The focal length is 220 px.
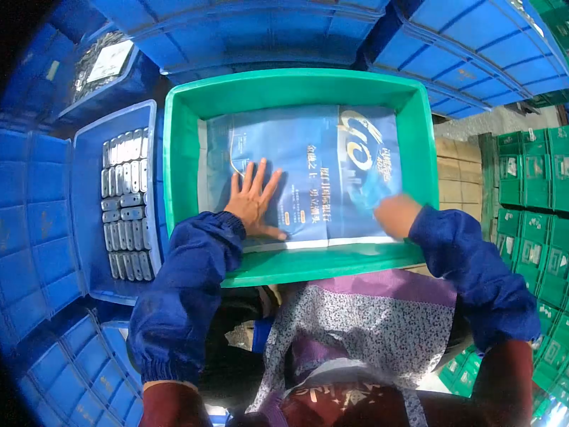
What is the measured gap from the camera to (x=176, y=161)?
0.336 meters

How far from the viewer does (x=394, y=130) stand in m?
0.415

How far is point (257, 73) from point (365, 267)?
37.4cm

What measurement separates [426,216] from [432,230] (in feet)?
0.074

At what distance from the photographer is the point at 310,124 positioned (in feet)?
1.432

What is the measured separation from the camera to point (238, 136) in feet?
1.464

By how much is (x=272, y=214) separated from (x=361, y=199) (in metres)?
0.193

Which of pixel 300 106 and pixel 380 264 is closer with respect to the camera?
pixel 380 264

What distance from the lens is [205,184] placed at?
0.451 metres

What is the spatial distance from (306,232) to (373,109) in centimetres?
30.6

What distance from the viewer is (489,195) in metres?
0.678

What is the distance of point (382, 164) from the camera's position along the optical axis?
1.453ft

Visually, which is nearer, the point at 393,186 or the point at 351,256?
the point at 351,256

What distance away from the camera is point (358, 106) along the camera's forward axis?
413 mm

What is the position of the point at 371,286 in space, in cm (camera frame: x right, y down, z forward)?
(21.5, 18.2, 49.8)

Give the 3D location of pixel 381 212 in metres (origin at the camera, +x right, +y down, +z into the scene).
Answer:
(0.171, -0.002, 0.361)

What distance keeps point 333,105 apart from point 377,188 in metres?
0.205

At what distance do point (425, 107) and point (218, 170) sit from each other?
439 millimetres

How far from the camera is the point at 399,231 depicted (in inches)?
14.52

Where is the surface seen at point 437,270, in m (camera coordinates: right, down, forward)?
(0.221, 0.082, 0.255)
